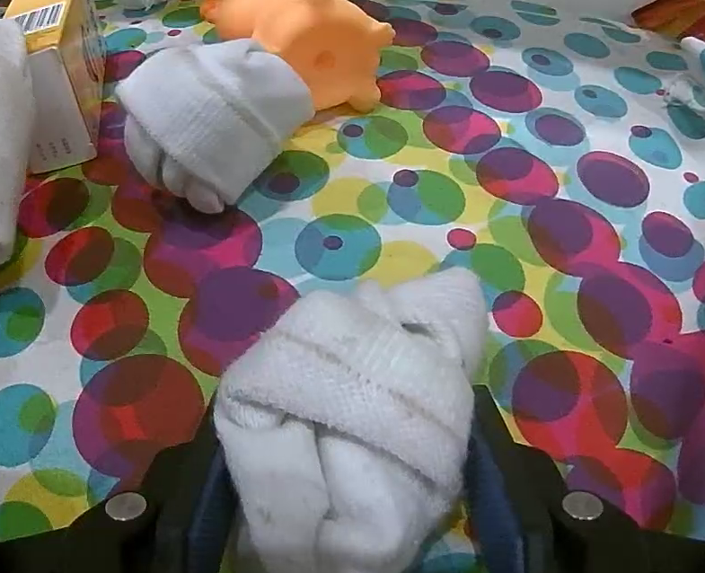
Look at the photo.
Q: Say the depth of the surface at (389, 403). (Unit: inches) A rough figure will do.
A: 4
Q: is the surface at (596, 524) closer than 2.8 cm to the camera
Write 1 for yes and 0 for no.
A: 0
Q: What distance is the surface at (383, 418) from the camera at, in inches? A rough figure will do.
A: 4
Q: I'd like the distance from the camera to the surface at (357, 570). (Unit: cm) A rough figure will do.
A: 9
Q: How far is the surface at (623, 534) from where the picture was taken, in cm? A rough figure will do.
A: 7
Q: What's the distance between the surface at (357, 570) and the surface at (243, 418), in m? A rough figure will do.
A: 0.03
